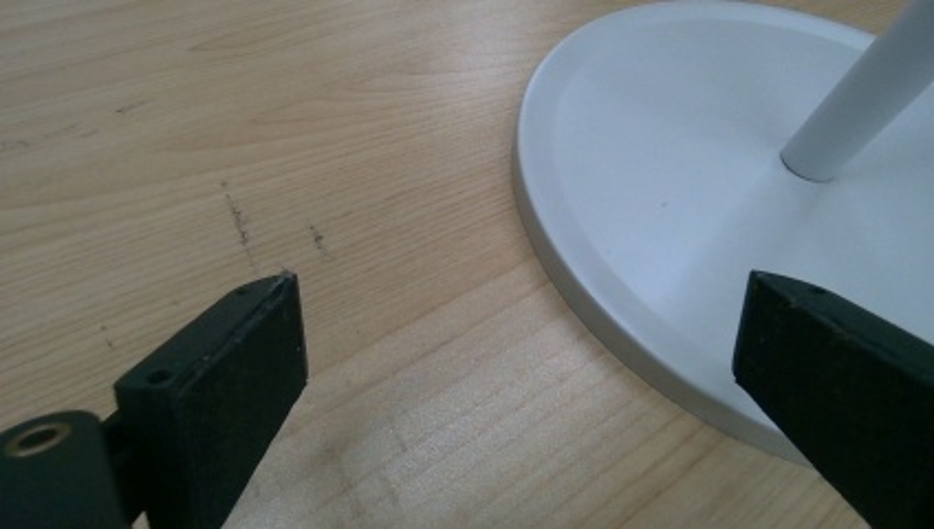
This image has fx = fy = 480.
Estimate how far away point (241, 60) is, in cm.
20.1
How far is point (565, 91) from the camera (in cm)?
18.4
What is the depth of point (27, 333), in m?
0.13
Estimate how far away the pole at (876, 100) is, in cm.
13.9
